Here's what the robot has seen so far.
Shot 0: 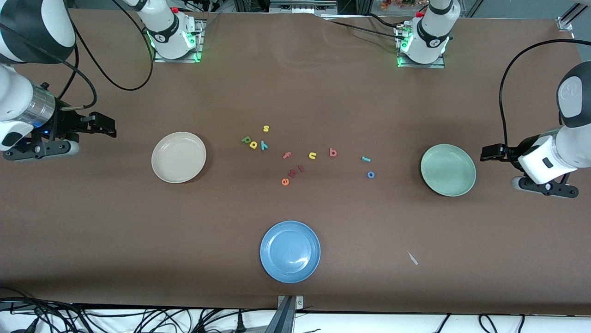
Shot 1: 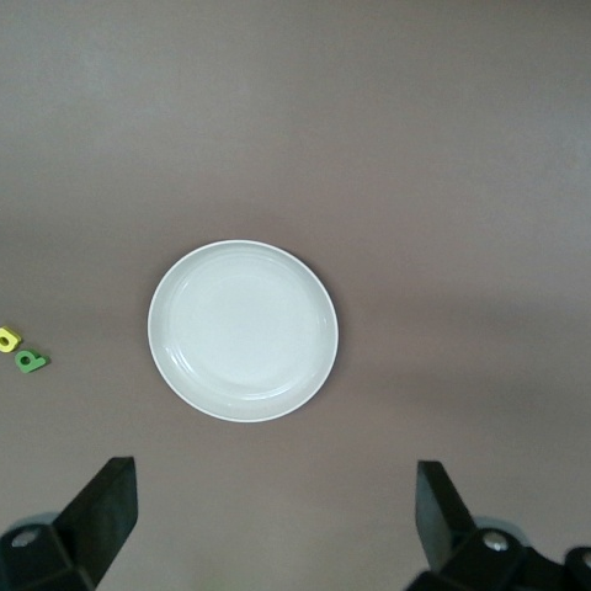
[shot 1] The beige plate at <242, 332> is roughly 20.0cm across.
